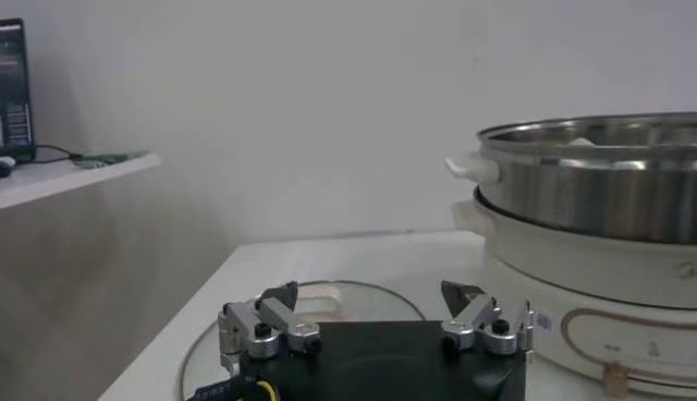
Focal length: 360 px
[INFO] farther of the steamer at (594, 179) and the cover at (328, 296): cover
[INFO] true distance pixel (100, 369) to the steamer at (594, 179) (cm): 111.0
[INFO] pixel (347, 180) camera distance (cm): 71.8
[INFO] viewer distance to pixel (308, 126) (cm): 69.4
